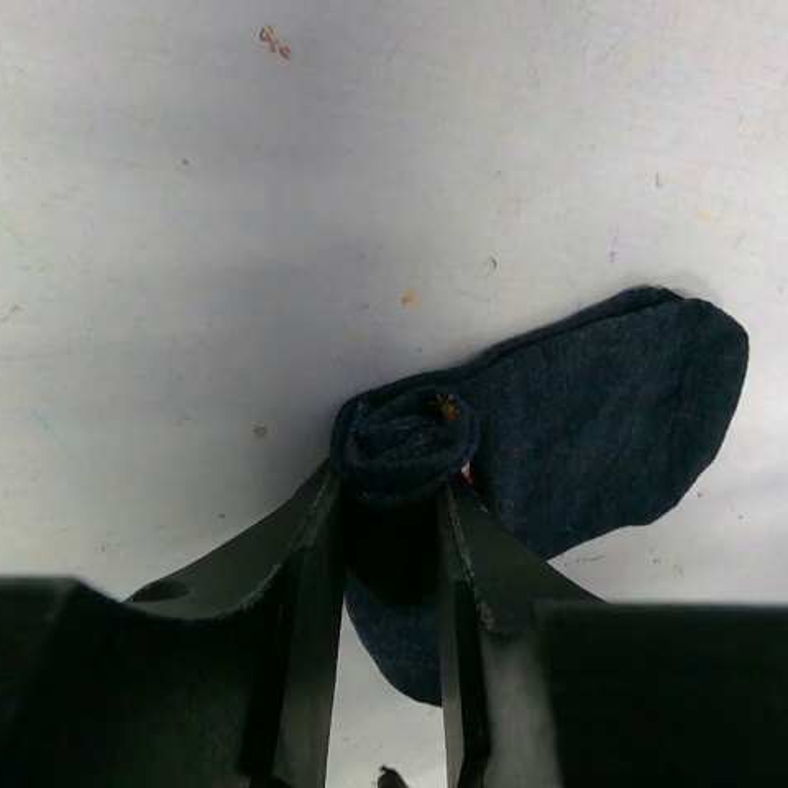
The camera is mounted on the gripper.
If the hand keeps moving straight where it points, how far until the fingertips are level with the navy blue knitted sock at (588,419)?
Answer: 2.8 cm
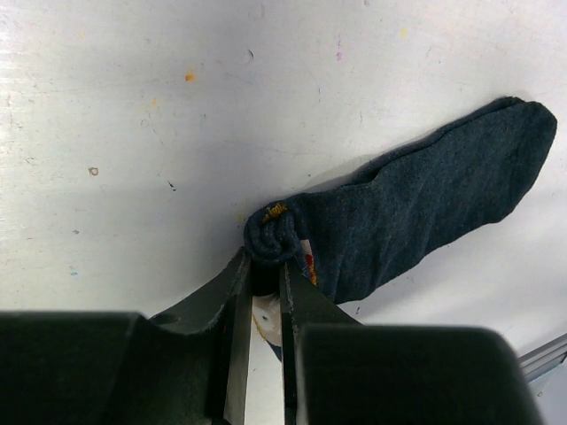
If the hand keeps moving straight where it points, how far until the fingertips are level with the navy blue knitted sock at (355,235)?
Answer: 1.8 cm
